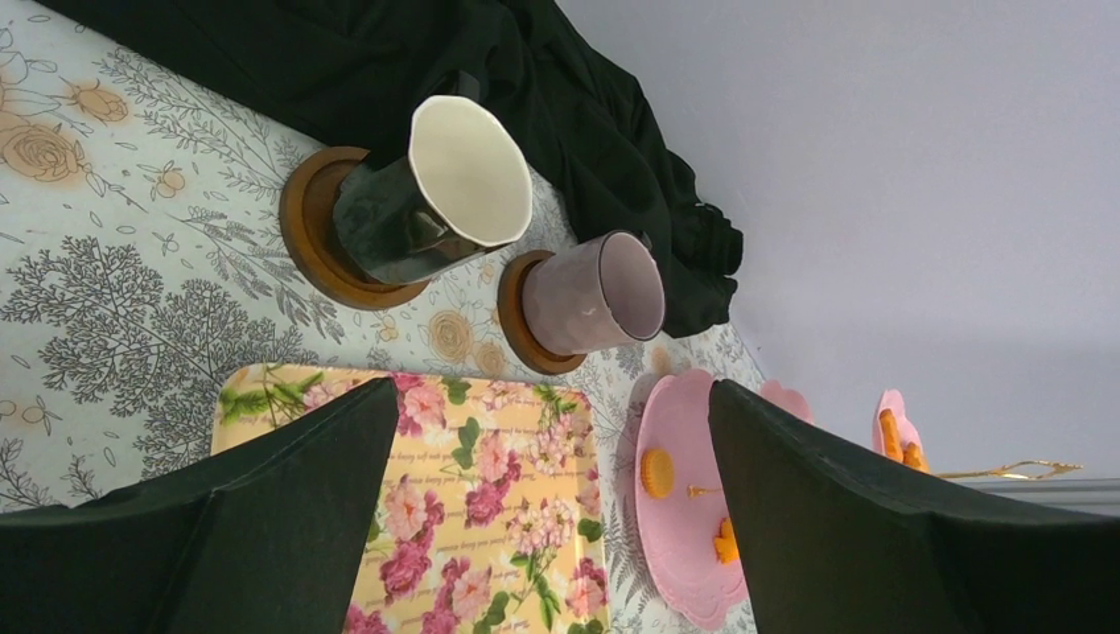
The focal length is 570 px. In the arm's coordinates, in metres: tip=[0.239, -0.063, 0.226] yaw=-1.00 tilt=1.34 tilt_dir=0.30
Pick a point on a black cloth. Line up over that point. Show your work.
Black cloth: at (332, 65)
Where the gripper would land: (241, 457)
Error right in the picture ≈ 0.001 m
Error up in the picture ≈ 0.243 m
Picture right, in the arm's axes = (cos(yaw), sin(yaw)) = (cos(-1.00), sin(-1.00)) = (0.540, -0.841)
Picture up, in the arm's axes = (-sin(yaw), cos(yaw)) = (0.841, 0.540)
Move = error right * picture right + error up * picture up = 0.001 * (0.540, -0.841) + 0.243 * (0.841, 0.540) = (0.205, 0.130) m
Goal = tip + move = (0.239, -0.063) + (0.205, 0.130) = (0.444, 0.067) m
Distance to move = sqrt(0.205^2 + 0.130^2) = 0.243 m
Lined up already (within 0.02 m)? 0.243 >= 0.02, so no
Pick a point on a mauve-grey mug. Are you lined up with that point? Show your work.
Mauve-grey mug: at (593, 296)
Where the gripper would land: (241, 457)
Error right in the picture ≈ 0.187 m
Error up in the picture ≈ 0.123 m
Picture right, in the arm's axes = (cos(yaw), sin(yaw)) = (cos(-1.00), sin(-1.00)) = (0.540, -0.841)
Picture up, in the arm's axes = (-sin(yaw), cos(yaw)) = (0.841, 0.540)
Move = error right * picture right + error up * picture up = 0.187 * (0.540, -0.841) + 0.123 * (0.841, 0.540) = (0.204, -0.091) m
Goal = tip + move = (0.239, -0.063) + (0.204, -0.091) = (0.443, -0.154) m
Distance to move = sqrt(0.204^2 + (-0.091)^2) = 0.223 m
Lined up (within 0.02 m)? 0.223 >= 0.02, so no
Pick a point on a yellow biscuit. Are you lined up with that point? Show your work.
Yellow biscuit: at (659, 474)
Where the gripper would land: (241, 457)
Error right in the picture ≈ 0.381 m
Error up in the picture ≈ 0.016 m (measured parallel to the ground, though from here the point appears below the landing spot)
Picture right, in the arm's axes = (cos(yaw), sin(yaw)) = (cos(-1.00), sin(-1.00)) = (0.540, -0.841)
Picture up, in the arm's axes = (-sin(yaw), cos(yaw)) = (0.841, 0.540)
Move = error right * picture right + error up * picture up = 0.381 * (0.540, -0.841) + 0.016 * (0.841, 0.540) = (0.219, -0.312) m
Goal = tip + move = (0.239, -0.063) + (0.219, -0.312) = (0.458, -0.375) m
Distance to move = sqrt(0.219^2 + (-0.312)^2) = 0.381 m
Lined up (within 0.02 m)? 0.381 >= 0.02, so no
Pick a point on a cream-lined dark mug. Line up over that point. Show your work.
Cream-lined dark mug: at (414, 204)
Where the gripper would land: (241, 457)
Error right in the picture ≈ 0.020 m
Error up in the picture ≈ 0.114 m
Picture right, in the arm's axes = (cos(yaw), sin(yaw)) = (cos(-1.00), sin(-1.00)) = (0.540, -0.841)
Picture up, in the arm's axes = (-sin(yaw), cos(yaw)) = (0.841, 0.540)
Move = error right * picture right + error up * picture up = 0.020 * (0.540, -0.841) + 0.114 * (0.841, 0.540) = (0.107, 0.045) m
Goal = tip + move = (0.239, -0.063) + (0.107, 0.045) = (0.346, -0.018) m
Distance to move = sqrt(0.107^2 + 0.045^2) = 0.116 m
Lined up already (within 0.02 m)? 0.116 >= 0.02, so no
